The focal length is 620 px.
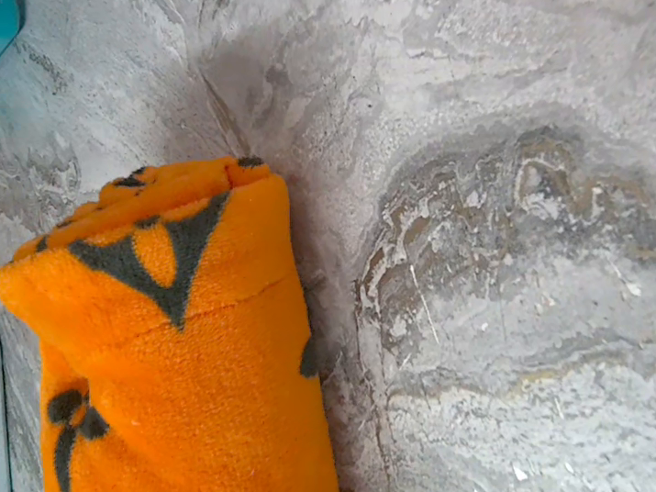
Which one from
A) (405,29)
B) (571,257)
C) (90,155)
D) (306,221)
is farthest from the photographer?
(90,155)

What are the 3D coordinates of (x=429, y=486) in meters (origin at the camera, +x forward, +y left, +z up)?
(0.228, -0.037, -0.080)

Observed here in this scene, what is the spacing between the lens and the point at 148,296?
0.208 metres

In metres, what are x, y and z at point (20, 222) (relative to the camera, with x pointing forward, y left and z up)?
(0.541, 0.259, 0.021)

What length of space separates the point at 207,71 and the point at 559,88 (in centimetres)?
18.2

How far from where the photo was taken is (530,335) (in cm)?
18.5

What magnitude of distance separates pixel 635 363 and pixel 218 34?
217mm

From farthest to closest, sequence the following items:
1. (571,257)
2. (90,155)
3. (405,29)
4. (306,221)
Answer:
(90,155), (306,221), (405,29), (571,257)

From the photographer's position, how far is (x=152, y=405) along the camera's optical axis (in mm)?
214

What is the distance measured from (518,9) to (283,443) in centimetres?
15.6

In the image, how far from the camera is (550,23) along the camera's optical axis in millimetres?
163

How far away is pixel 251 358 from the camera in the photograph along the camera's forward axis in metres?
0.218

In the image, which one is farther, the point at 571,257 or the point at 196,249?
the point at 196,249

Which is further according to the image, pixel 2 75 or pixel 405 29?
pixel 2 75

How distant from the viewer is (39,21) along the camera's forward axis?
45.1cm

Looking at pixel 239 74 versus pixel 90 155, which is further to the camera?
pixel 90 155

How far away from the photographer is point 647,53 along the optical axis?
0.146 m

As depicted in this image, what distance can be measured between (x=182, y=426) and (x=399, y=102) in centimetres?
12.5

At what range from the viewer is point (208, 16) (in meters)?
0.286

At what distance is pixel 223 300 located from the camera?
21.2cm

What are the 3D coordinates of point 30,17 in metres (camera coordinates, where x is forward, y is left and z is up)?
(0.462, 0.219, 0.159)

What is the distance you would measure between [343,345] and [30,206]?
0.368 m

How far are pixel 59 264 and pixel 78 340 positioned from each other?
0.026 meters
